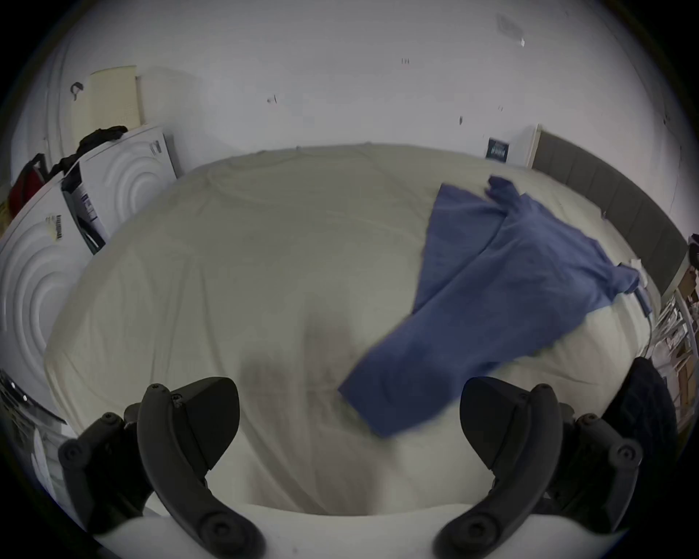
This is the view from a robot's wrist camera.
Give me the depth of the spot at pixel (435, 135). Measure in meters.
0.861
Who's closer to the camera, the spot at pixel (466, 422) or the spot at pixel (282, 121)?
spot at pixel (466, 422)
How far into the scene is the spot at pixel (206, 159), counting from the camera? Measure in meters.
0.846
For this image, determine the depth of the spot at pixel (305, 131). Measure in meters.
0.832
Determine the distance from the spot at pixel (287, 127) to the spot at pixel (282, 121). Measure in meters.
0.046
how far away is the spot at pixel (295, 141) from the camera in this shot
Measure in meters.
0.863
